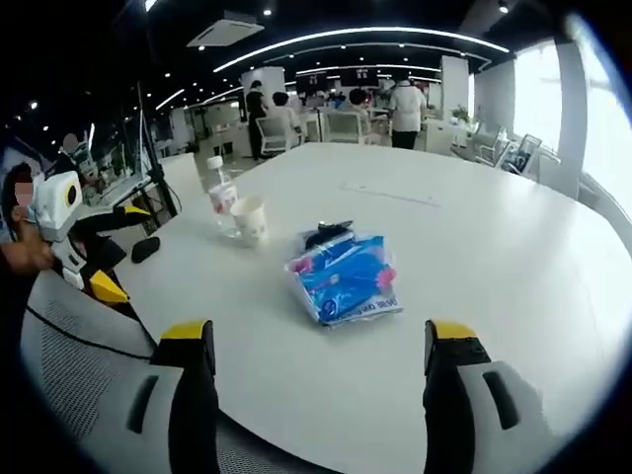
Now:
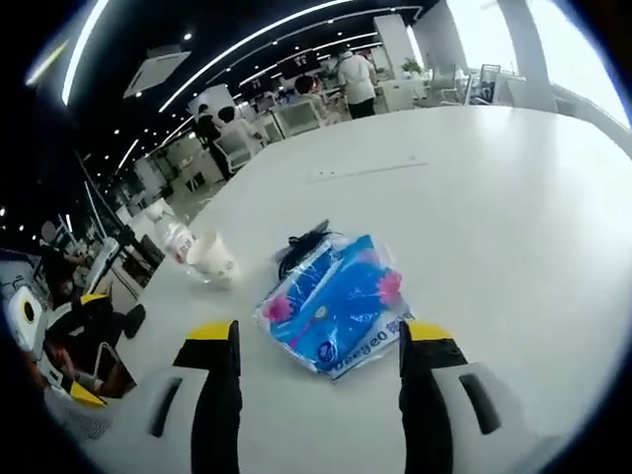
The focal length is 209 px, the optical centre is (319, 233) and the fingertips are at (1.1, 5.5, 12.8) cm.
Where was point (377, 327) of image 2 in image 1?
[369, 301]
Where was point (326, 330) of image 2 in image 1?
[333, 292]
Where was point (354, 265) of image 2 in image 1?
[365, 253]
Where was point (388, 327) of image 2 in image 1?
[377, 303]
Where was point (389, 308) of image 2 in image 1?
[381, 292]
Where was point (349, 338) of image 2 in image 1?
[347, 302]
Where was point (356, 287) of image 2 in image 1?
[361, 270]
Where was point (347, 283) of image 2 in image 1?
[356, 265]
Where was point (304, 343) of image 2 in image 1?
[316, 295]
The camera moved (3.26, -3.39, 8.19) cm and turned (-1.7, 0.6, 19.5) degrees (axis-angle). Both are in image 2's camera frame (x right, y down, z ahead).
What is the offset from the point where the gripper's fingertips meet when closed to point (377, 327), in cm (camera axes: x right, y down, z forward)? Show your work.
In image 1: (369, 301)
Lens distortion: too large to triangulate
Depth ≈ 17.8 cm
Right of the camera ≈ 5.5 cm
Down from the camera ≈ 8.9 cm
From the fingertips = (right, down, depth) - fingertips = (5.5, 8.9, 17.8) - (1.1, 5.5, 12.8) = (4.4, 3.4, 5.0) cm
Between the fingers? no
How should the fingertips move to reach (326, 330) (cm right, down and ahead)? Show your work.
In image 1: (333, 292)
Lens distortion: too large to triangulate
Depth ≈ 18.0 cm
Right of the camera ≈ 0.6 cm
Down from the camera ≈ 9.1 cm
From the fingertips = (right, down, depth) - fingertips = (0.6, 9.1, 18.0) - (1.1, 5.5, 12.8) = (-0.5, 3.6, 5.2) cm
Between the fingers? no
